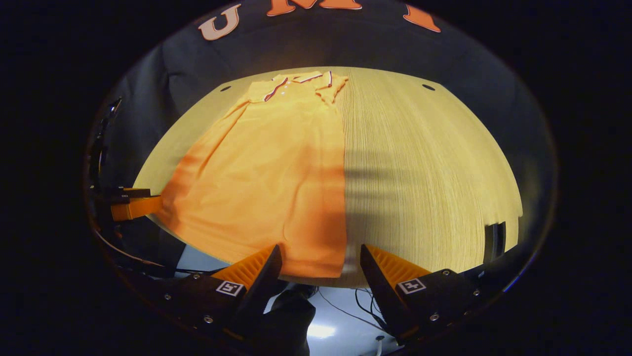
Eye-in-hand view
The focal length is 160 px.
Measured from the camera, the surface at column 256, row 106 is 30 cm away.
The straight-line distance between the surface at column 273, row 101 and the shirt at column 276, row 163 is 22 cm.
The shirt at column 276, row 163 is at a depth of 21 cm.
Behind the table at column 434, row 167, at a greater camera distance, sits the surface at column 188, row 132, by 12 cm.
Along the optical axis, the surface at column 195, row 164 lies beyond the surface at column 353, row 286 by 9 cm.
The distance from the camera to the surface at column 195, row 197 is 18 cm.
